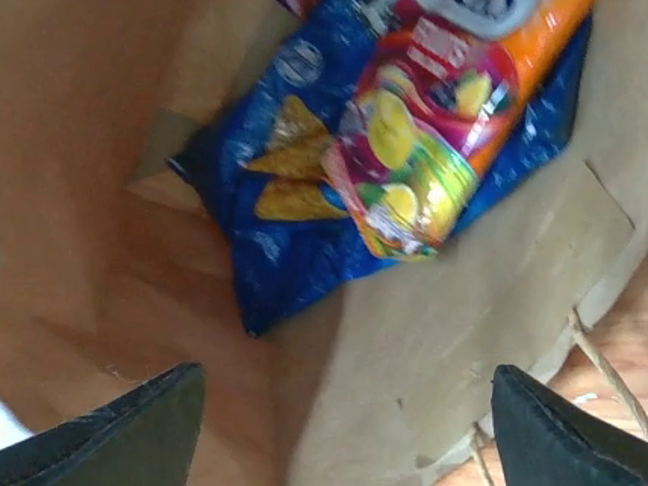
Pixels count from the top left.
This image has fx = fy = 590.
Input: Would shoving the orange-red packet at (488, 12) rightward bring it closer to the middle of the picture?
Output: No.
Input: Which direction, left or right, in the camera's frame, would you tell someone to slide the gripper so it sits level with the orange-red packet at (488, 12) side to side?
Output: Right.
